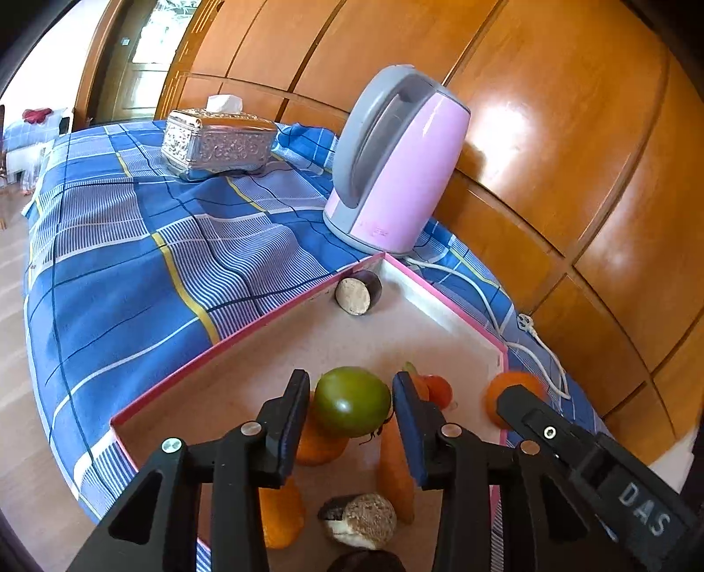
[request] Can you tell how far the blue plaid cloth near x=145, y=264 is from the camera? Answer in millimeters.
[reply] 166
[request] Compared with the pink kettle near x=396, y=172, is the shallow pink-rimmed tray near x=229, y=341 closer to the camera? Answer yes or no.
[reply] yes
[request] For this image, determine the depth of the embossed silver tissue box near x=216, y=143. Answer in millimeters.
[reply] 305
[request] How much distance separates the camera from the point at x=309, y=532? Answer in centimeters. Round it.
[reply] 10
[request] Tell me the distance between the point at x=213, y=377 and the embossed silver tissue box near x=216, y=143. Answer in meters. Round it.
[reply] 0.35
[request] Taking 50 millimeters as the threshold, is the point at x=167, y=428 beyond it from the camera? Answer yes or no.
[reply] yes
